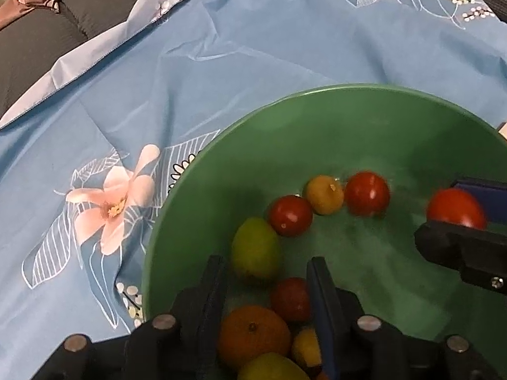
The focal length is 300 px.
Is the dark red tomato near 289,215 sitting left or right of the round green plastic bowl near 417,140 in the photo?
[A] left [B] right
A
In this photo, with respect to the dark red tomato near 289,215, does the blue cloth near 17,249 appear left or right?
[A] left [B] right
A
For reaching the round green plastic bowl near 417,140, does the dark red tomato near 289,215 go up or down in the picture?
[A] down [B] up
B
